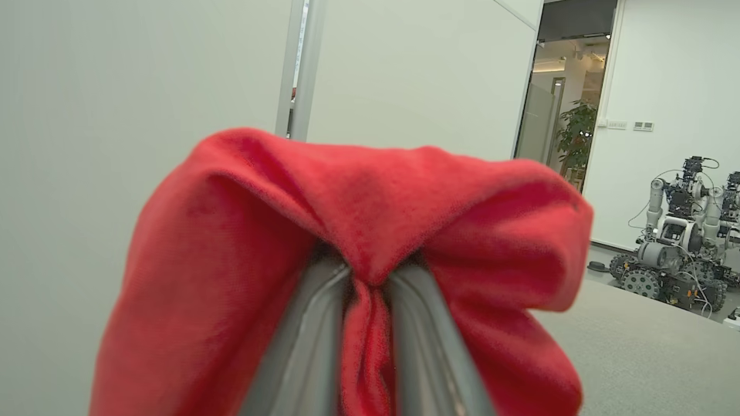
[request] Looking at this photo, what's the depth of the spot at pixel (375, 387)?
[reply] 7.6 cm.
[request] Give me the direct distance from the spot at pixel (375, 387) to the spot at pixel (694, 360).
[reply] 96.9 cm.
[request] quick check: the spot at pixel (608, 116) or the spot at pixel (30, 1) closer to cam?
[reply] The spot at pixel (30, 1).
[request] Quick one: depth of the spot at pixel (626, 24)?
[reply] 367.6 cm.
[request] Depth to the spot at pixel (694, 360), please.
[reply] 75.6 cm.
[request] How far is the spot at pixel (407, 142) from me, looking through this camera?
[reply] 109.0 cm.
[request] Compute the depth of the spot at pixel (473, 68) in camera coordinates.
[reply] 124.5 cm.
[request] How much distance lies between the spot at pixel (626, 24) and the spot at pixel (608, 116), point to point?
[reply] 92.3 cm.
